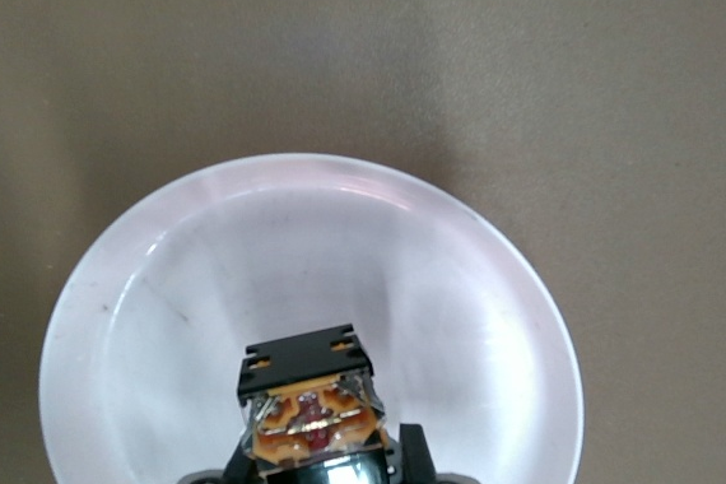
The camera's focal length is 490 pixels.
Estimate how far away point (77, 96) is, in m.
0.162
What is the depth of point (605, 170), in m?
0.163
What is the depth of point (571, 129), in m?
0.160
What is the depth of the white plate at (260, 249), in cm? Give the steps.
True span ≈ 17.0 cm
Edges: (49, 327), (566, 331)
Span in the image = √((566 − 49)² + (331 − 327)²) = 517 px
Distance from the camera = focal length × true span / span in the image = 490 × 17.0 / 517 = 16.1 cm
